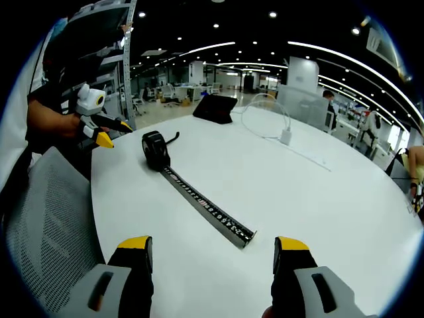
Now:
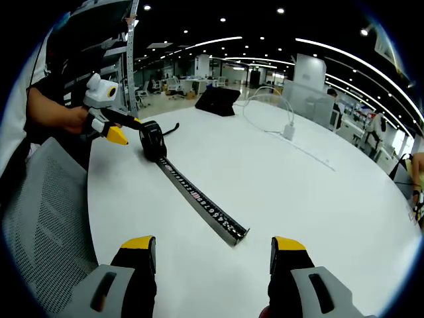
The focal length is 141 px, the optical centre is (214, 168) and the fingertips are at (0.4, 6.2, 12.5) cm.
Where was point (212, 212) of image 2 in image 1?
[220, 218]
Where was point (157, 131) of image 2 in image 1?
[161, 141]
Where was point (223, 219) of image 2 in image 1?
[231, 224]
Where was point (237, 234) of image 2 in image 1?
[245, 237]
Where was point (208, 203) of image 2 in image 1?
[215, 210]
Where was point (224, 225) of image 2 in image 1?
[232, 229]
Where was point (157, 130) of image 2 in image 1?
[161, 141]
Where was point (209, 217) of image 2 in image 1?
[218, 223]
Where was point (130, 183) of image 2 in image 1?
[134, 192]
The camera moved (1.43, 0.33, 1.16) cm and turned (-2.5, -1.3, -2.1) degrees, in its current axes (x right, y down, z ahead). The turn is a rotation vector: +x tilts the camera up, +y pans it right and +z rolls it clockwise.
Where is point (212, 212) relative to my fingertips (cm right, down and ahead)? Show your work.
In image 1: (220, 218)
Lens distortion: small
With the camera's turn undone = (220, 218) rotated by (2.5, 1.3, 2.1) degrees = (221, 211)
Disparity in x = 221 - 212 = 9 px, too small to triangulate
Depth ~ 20.2 cm
Right of the camera ~ -0.3 cm
Down from the camera ~ 6.6 cm
From the fingertips = (right, down, depth) - fingertips = (-0.3, 6.6, 20.2) - (0.4, 6.2, 12.5) = (-0.7, 0.4, 7.7) cm
Would closing now pinch that exact spot? no
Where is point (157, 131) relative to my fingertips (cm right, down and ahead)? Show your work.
In image 1: (161, 141)
Lens distortion: small
With the camera's turn undone = (161, 141) rotated by (2.5, 1.3, 2.1) degrees = (165, 133)
Disparity in x = 165 - 157 = 8 px, too small to triangulate
Depth ~ 28.9 cm
Right of the camera ~ -12.8 cm
Down from the camera ~ -8.3 cm
From the fingertips = (right, down, depth) - fingertips = (-12.8, -8.3, 28.9) - (0.4, 6.2, 12.5) = (-13.2, -14.5, 16.4) cm
Would closing now pinch that exact spot? no
